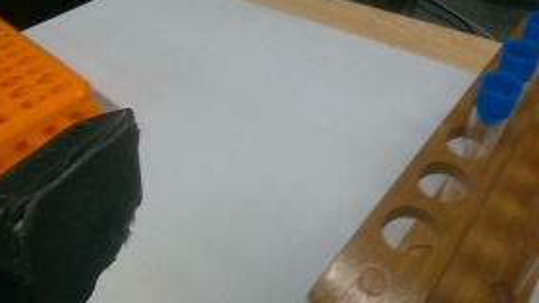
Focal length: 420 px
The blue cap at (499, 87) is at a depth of 17.2 cm.
